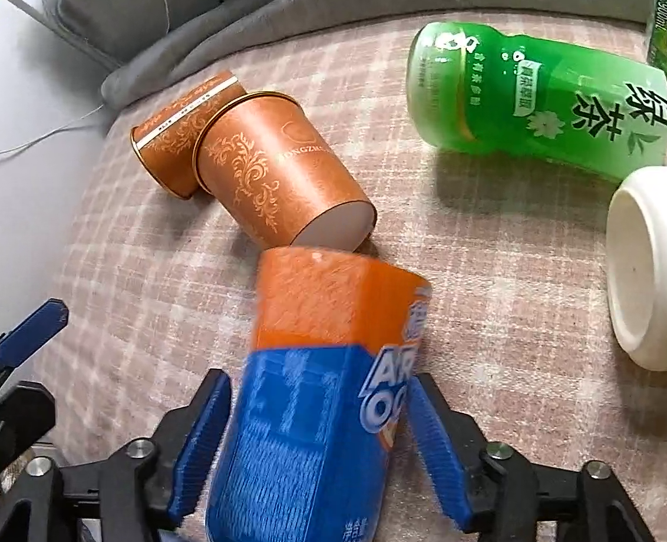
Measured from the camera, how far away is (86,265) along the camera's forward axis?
1.040 ft

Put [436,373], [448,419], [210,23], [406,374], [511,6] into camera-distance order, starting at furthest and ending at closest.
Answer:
[210,23] > [511,6] > [436,373] > [406,374] > [448,419]

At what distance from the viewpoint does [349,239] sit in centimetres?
17.1

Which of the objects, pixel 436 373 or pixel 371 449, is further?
pixel 436 373

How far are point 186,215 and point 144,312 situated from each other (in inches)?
3.23

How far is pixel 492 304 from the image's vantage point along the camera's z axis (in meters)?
0.15

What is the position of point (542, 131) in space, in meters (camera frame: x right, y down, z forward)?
(0.085, -0.057, 0.121)

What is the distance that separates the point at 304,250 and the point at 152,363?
0.586 feet

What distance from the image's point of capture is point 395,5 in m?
0.23

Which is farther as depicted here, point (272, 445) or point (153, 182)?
point (153, 182)

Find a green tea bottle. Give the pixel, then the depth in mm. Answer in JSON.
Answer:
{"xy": [544, 97], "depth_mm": 112}

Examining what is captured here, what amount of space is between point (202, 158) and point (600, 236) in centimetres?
20.1

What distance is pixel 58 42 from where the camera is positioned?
0.35 meters

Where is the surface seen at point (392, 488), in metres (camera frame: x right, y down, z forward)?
(0.027, 0.094, 0.136)

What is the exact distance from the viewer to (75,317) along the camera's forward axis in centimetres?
30.0

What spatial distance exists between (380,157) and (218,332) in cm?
14.0

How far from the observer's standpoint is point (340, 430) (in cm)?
9.7

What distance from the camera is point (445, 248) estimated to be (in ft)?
0.55
